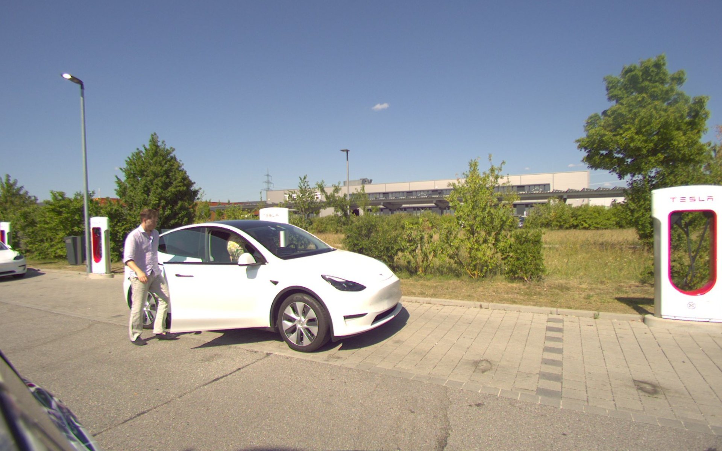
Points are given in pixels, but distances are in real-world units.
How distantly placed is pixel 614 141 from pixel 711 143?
6.70 ft

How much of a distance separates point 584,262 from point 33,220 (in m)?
22.8

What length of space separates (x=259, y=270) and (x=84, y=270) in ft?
38.8

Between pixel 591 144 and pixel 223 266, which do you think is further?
pixel 591 144

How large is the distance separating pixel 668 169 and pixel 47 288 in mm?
16657

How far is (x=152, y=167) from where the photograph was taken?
1790cm

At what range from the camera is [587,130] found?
1103 centimetres

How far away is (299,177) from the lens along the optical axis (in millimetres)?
34792

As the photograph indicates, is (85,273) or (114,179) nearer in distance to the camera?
(85,273)

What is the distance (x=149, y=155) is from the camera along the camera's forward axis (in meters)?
18.5

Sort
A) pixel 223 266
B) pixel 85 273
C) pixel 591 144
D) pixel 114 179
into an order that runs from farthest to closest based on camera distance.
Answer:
pixel 114 179 > pixel 85 273 > pixel 591 144 > pixel 223 266

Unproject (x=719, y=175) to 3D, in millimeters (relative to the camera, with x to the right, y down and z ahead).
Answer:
(8758, -1134, 9016)

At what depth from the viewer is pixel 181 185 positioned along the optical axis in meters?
18.8

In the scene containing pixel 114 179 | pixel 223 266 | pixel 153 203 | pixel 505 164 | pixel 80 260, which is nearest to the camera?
pixel 223 266

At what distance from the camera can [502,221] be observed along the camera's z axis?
789 cm

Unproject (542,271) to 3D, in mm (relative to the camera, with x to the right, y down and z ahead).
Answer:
(3864, 957, 7761)

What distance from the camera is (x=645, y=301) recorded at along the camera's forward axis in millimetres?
6445

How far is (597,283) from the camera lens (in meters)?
7.64

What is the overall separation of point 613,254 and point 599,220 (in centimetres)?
1597

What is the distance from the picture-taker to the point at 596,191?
1631 inches

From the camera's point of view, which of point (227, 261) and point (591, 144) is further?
point (591, 144)

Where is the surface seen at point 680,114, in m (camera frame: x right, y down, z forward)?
(7.65, -2.51, 8.82)

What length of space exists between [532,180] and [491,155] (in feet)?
205
